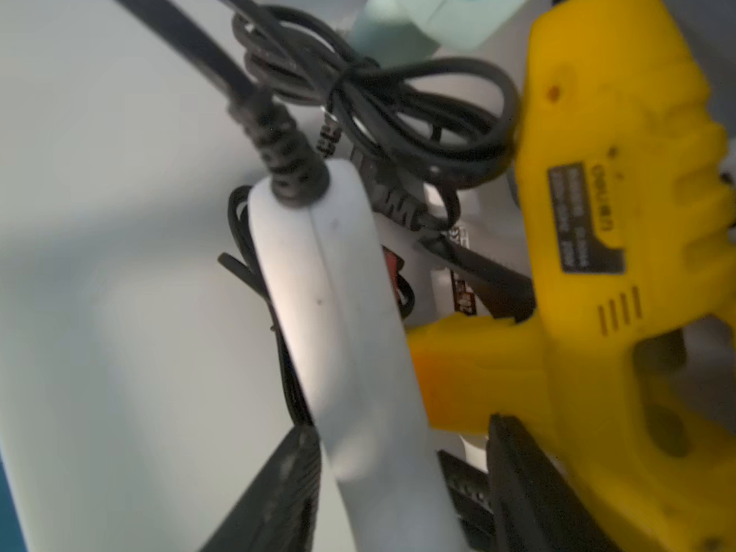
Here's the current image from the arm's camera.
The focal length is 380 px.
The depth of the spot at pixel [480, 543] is 14.6 centimeters.
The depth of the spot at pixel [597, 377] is 7.1 centimeters.
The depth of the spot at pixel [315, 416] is 7.4 centimeters.
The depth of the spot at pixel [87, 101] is 11.8 centimeters.
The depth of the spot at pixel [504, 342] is 9.0 centimeters.
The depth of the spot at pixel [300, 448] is 9.2 centimeters.
